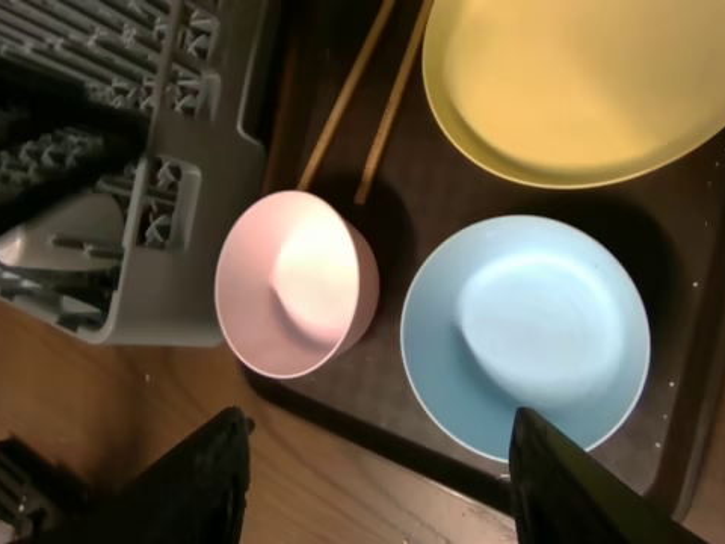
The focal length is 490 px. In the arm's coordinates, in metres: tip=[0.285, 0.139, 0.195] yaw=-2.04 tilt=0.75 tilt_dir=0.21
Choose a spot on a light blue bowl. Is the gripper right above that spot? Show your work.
Light blue bowl: pixel (526, 325)
Going straight down, the gripper lands at: (559, 375)
Error right in the image ≈ -0.017 m
Error up in the image ≈ 0.027 m
Image right, in the arm's axes = (cos(yaw), sin(yaw)) = (cos(-2.04), sin(-2.04)) = (-0.452, -0.892)
Image up, in the arm's axes = (-sin(yaw), cos(yaw)) = (0.892, -0.452)
Move = error right * image right + error up * image up = -0.017 * (-0.452, -0.892) + 0.027 * (0.892, -0.452) = (0.032, 0.003) m
New position = tip + move = (0.285, 0.139) + (0.032, 0.003) = (0.317, 0.142) m
Length of the move = sqrt(0.032^2 + 0.003^2) = 0.032 m
Lined up (within 0.02 m)? 0.032 >= 0.02, so no
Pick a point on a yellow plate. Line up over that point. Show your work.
Yellow plate: pixel (583, 88)
Going straight down, the gripper lands at: (559, 375)
Error right in the image ≈ 0.020 m
Error up in the image ≈ 0.159 m
Image right, in the arm's axes = (cos(yaw), sin(yaw)) = (cos(-2.04), sin(-2.04)) = (-0.452, -0.892)
Image up, in the arm's axes = (-sin(yaw), cos(yaw)) = (0.892, -0.452)
Move = error right * image right + error up * image up = 0.020 * (-0.452, -0.892) + 0.159 * (0.892, -0.452) = (0.133, -0.090) m
New position = tip + move = (0.285, 0.139) + (0.133, -0.090) = (0.418, 0.049) m
Length of the move = sqrt(0.133^2 + (-0.090)^2) = 0.161 m
Lined up to begin with (within 0.02 m)? 0.161 >= 0.02, so no
